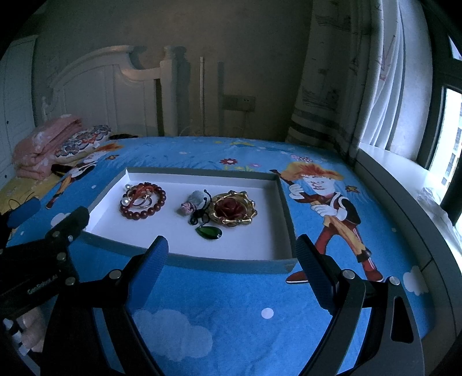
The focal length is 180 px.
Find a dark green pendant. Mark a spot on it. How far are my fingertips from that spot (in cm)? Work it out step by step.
Where the fingertips would meet: pixel (234, 240), depth ≈ 12.9 cm
Dark green pendant: pixel (210, 232), depth ≈ 22.4 cm
Ahead = object depth − fingertip depth = 22.4 − 12.9 = 9.5 cm
Right of the fingertips ≈ -2.9 cm
Down from the fingertips ≈ 1.7 cm
Distance = √(ahead² + right² + down²) = √(9.5² + (-2.9)² + 1.7²) = 10.1 cm
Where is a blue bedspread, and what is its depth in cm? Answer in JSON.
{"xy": [201, 323], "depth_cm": 13.5}
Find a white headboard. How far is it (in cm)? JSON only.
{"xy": [100, 88], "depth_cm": 78.4}
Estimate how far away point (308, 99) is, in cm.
59.6
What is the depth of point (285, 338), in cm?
12.2
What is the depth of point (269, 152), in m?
0.463
